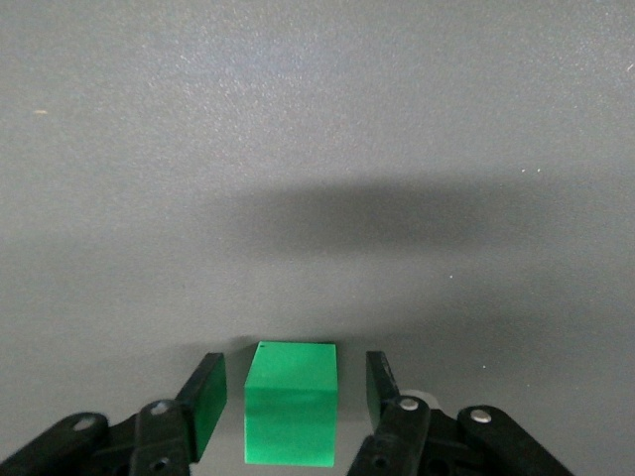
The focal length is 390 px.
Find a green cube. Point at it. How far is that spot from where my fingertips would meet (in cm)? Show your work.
Where the fingertips would meet: at (296, 387), depth ≈ 16.4 cm
Green cube: at (292, 381), depth ≈ 14.4 cm
Ahead = object depth − fingertip depth = 14.4 − 16.4 = -2.0 cm
Right of the fingertips ≈ 0.0 cm
Down from the fingertips ≈ -1.0 cm
Straight-line distance = √(ahead² + right² + down²) = √((-2.0)² + 0.0² + (-1.0)²) = 2.2 cm
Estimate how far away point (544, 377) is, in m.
0.172
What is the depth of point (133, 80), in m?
0.148
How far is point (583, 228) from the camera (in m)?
0.157
